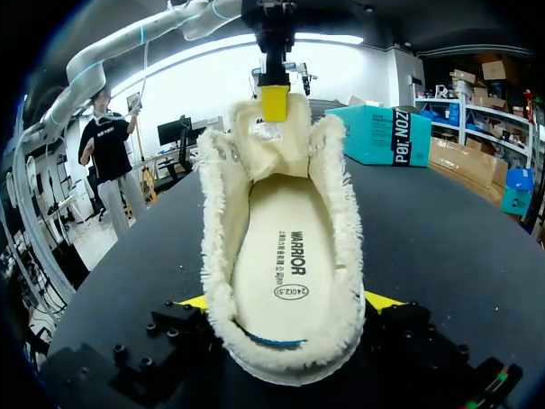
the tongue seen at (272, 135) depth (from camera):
16 centimeters
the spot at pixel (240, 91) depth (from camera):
291 centimeters
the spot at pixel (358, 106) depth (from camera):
37 centimeters
